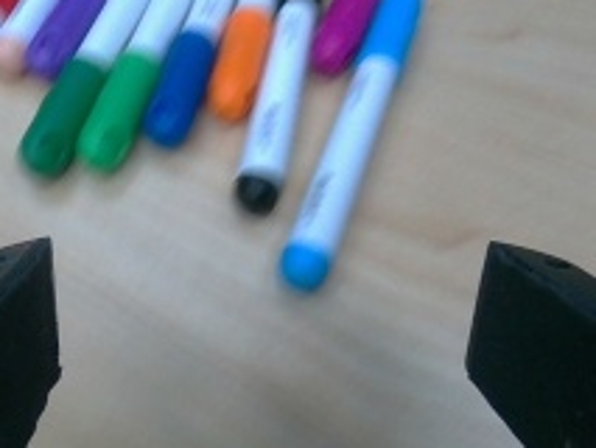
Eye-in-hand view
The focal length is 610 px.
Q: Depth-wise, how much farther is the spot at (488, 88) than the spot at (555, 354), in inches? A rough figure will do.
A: 6
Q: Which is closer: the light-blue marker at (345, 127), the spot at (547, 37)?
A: light-blue marker at (345, 127)
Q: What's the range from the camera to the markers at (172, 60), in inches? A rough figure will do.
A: 8
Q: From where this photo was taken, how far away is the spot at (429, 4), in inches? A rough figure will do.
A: 10
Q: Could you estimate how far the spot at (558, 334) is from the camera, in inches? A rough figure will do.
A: 3
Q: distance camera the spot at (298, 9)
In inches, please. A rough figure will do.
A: 9
